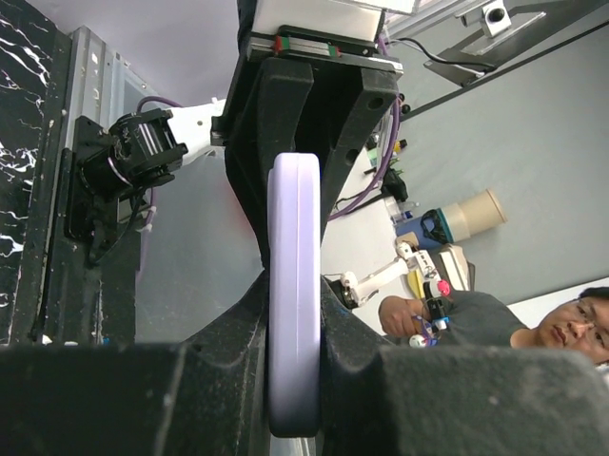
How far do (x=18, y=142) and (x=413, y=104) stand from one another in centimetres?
296.8

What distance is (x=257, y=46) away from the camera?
16.3 cm

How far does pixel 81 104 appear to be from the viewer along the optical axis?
0.55 m

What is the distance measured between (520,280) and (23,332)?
8.292 feet

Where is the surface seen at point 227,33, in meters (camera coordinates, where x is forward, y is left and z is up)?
(0.661, 0.124, 0.353)

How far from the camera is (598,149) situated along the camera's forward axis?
7.630 ft

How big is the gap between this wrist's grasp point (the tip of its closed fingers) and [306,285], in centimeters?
6.1

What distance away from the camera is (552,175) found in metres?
2.38

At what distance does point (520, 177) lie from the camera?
2.46 meters

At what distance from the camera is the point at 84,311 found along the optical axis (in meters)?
0.43

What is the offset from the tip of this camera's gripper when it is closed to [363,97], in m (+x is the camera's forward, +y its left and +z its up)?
(0.024, -0.033, 0.081)

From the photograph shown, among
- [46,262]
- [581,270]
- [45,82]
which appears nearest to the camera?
[46,262]

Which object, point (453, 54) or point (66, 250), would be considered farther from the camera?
point (453, 54)

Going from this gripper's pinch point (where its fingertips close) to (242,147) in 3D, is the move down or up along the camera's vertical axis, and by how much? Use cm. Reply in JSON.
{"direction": "up", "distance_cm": 6.5}

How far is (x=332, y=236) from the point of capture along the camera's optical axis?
8.240 feet

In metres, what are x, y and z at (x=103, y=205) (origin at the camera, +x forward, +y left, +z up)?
(0.503, 0.264, 0.035)

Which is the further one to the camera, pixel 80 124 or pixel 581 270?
pixel 581 270

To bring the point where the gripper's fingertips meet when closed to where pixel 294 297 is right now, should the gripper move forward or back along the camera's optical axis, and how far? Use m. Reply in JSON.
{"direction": "back", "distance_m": 0.061}

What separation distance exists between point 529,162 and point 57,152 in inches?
108.02

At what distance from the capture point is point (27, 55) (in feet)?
1.61

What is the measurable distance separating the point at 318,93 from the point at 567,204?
2.69m

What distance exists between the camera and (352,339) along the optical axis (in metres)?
0.08

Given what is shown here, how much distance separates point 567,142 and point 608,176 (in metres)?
0.32

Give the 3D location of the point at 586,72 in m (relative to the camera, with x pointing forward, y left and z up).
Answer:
(2.506, -1.968, 1.079)

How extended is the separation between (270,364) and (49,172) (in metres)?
0.49

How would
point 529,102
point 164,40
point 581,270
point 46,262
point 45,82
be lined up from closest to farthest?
point 46,262 < point 45,82 < point 164,40 < point 581,270 < point 529,102

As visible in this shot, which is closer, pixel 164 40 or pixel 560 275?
pixel 164 40
